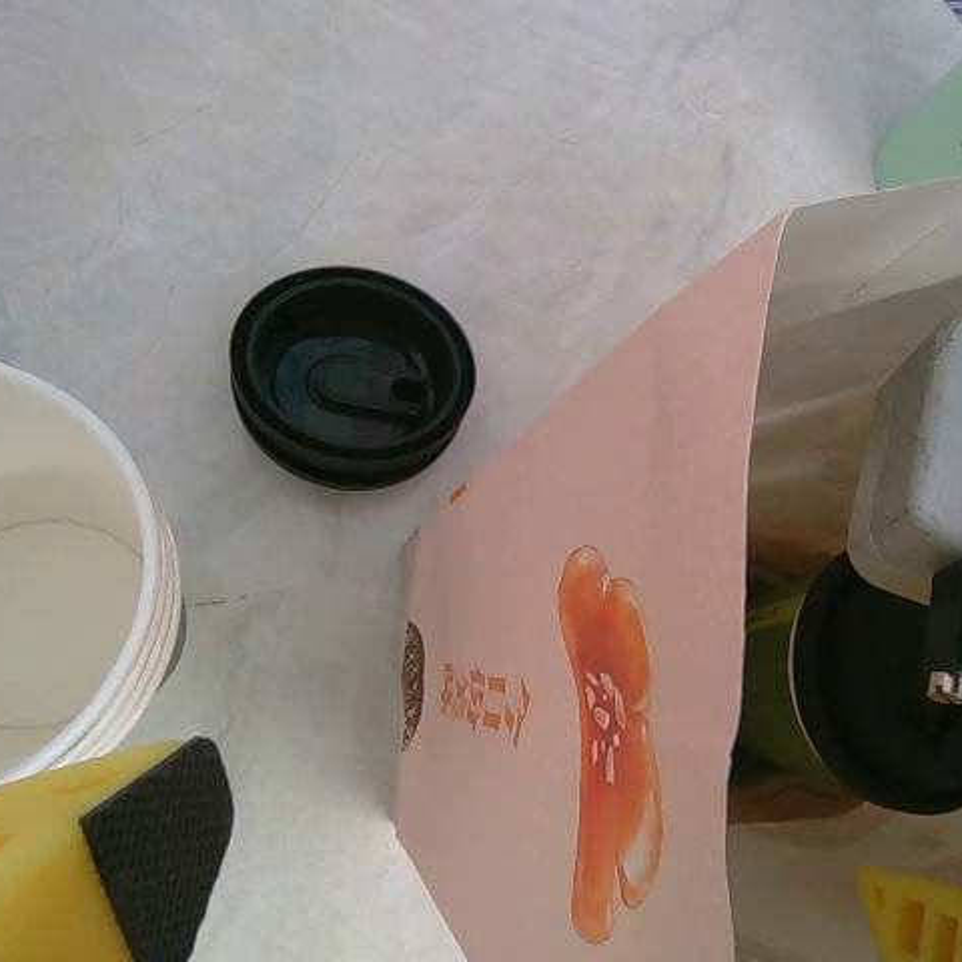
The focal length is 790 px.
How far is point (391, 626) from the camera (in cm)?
31.5
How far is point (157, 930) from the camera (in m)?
0.08
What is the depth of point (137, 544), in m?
0.23
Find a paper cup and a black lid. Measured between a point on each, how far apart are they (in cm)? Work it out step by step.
Paper cup: at (77, 582), depth ≈ 23.8 cm
Black lid: at (353, 369), depth ≈ 31.5 cm
Offset across the image ≈ 9.7 cm
Depth offset = 31.5 − 23.8 = 7.7 cm
Total distance = √(offset across the image² + depth offset²) = √(9.7² + 7.7²) = 12.4 cm
